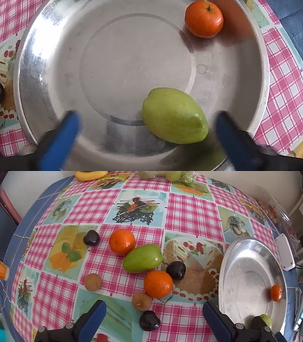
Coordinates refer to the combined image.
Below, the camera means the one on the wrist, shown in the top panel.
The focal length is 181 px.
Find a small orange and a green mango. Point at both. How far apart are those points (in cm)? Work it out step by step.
Small orange: pixel (203, 18), depth ≈ 15.3 cm
Green mango: pixel (174, 120), depth ≈ 12.0 cm
Difference in the image plane ≈ 8.6 cm
Depth difference = 15.3 - 12.0 = 3.3 cm
Distance = √(difference in the image plane² + depth difference²) = √(8.6² + 3.3²) = 9.2 cm
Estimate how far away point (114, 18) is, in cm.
19.4
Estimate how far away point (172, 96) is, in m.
0.13
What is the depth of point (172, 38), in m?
0.18
